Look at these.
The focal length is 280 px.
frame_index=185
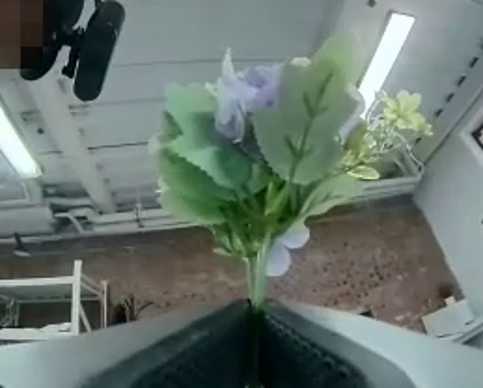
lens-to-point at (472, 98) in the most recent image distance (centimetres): 224
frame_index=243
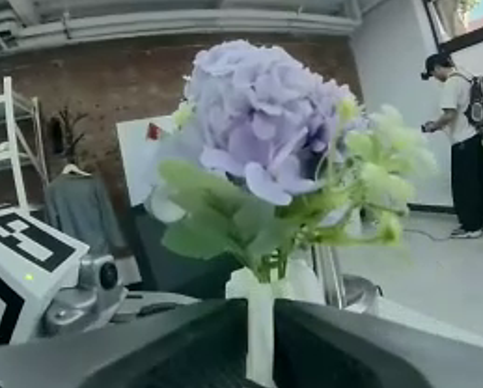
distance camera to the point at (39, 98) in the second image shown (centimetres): 230
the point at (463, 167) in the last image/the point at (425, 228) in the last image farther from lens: point at (425, 228) in the last image
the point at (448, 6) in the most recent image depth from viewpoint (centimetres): 222
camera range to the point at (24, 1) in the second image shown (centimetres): 179
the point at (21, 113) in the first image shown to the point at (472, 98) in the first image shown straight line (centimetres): 410
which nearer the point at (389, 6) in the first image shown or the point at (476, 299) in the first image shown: point at (389, 6) in the first image shown
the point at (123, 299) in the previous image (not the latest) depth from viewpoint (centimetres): 258
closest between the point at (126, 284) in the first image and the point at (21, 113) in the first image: point at (21, 113) in the first image
